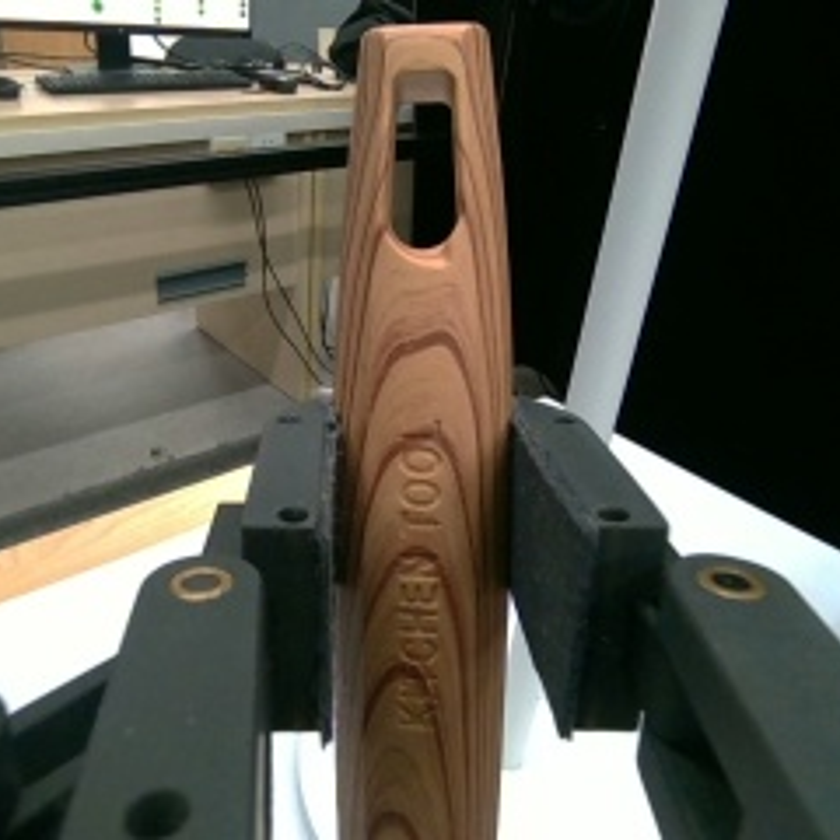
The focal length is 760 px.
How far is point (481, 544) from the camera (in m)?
0.096
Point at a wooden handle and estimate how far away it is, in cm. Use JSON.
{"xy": [425, 435], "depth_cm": 9.4}
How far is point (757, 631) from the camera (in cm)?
6.3
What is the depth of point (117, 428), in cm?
184.4
